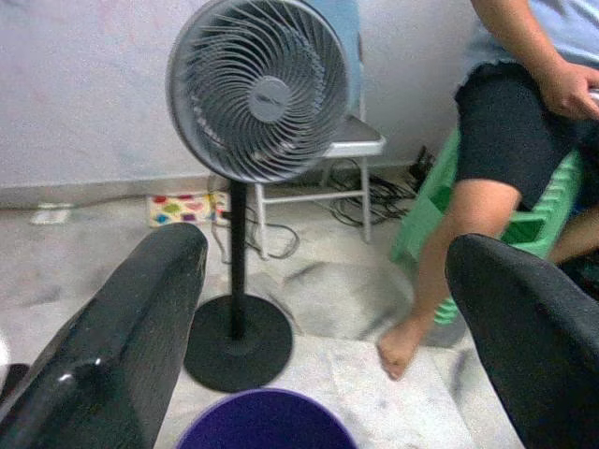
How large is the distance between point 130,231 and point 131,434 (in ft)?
4.192

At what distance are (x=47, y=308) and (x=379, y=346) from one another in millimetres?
863

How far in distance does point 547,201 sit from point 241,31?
90.7 cm

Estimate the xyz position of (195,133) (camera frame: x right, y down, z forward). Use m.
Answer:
(-0.145, -0.124, 0.518)

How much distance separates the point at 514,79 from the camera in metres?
0.811

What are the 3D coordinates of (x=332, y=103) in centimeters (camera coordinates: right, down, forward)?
(4.5, -18.0, 56.5)

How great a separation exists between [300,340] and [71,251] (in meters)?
0.727

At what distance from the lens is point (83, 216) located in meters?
1.251

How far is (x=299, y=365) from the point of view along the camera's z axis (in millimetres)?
950

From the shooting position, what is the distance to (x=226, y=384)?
868mm

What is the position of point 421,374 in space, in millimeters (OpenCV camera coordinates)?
(310, 390, 987)

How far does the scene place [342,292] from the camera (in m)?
1.162

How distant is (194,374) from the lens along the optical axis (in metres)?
0.876

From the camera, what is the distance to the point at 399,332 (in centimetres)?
101.7

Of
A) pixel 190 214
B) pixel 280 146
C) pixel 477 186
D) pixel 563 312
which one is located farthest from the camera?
pixel 190 214

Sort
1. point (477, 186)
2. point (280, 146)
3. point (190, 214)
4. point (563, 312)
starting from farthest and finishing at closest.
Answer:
point (190, 214) > point (477, 186) > point (280, 146) > point (563, 312)

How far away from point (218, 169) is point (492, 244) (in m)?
0.496

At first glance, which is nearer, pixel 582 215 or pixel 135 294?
pixel 135 294

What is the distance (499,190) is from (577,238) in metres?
0.494

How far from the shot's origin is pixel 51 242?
114.1 cm

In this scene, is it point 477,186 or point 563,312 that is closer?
point 563,312

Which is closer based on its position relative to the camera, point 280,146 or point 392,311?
point 280,146

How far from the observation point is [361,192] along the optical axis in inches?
52.83
